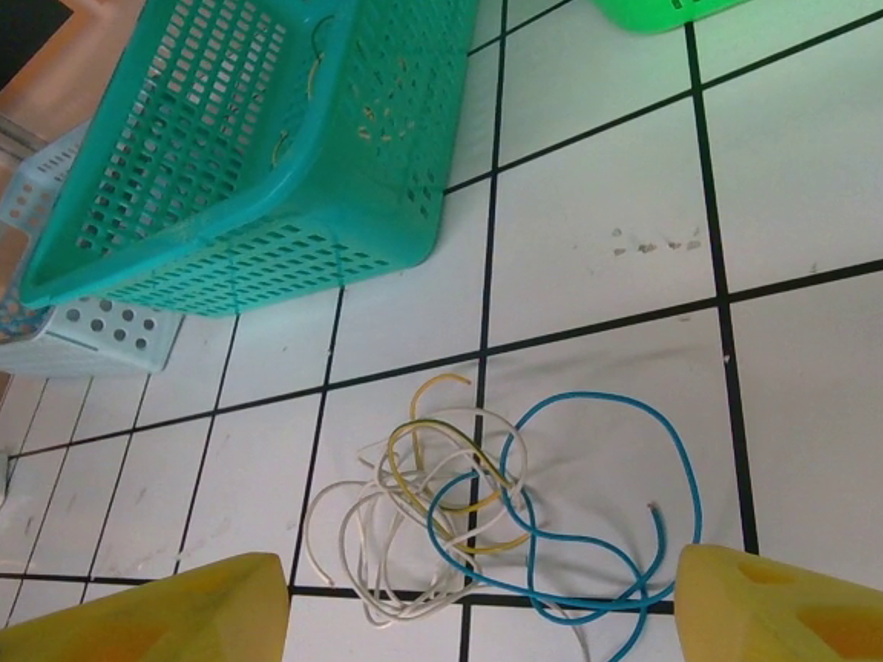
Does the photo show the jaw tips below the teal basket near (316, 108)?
yes

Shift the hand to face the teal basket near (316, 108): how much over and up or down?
53 millimetres left; 57 millimetres up

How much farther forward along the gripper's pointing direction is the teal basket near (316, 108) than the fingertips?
156 millimetres

